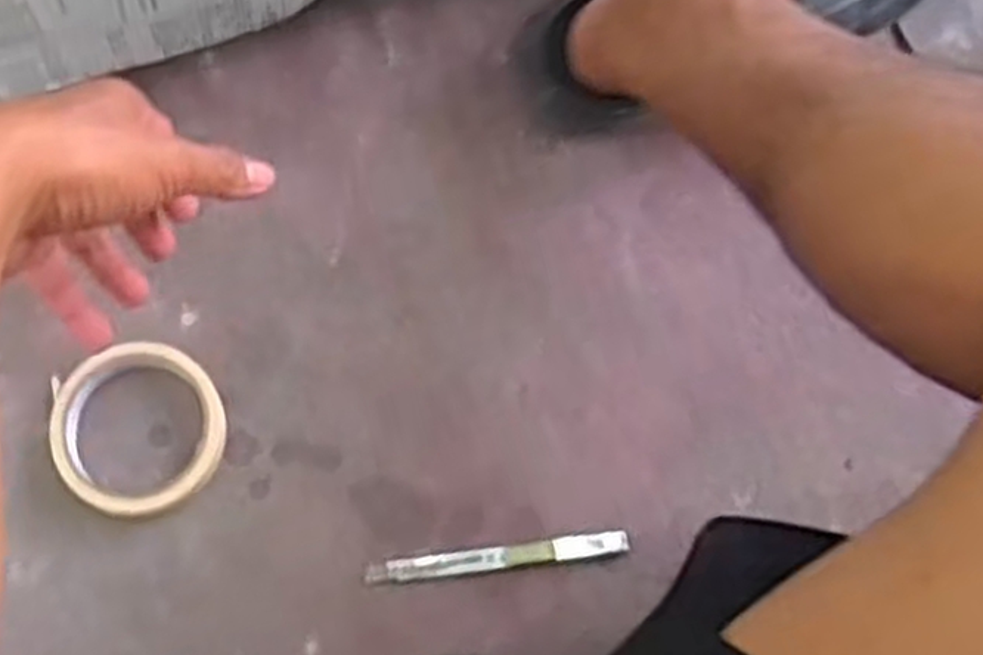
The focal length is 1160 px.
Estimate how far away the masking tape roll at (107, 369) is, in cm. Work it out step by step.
Opposite edges: (47, 431), (229, 431)
True size across the line of sight ≈ 10.1 cm
Size in the image = 229 - 47 = 182 px
Distance from the camera = focal length * true size / size in the image = 1160 * 10.1 / 182 = 64.4 cm
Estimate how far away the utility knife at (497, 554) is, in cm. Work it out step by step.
Opposite edges: (364, 575), (628, 540)
True size across the line of sight ≈ 14.3 cm
Size in the image = sqrt((628 - 364)^2 + (575 - 540)^2) = 266 px
Distance from the camera = focal length * true size / size in the image = 1160 * 14.3 / 266 = 62.4 cm
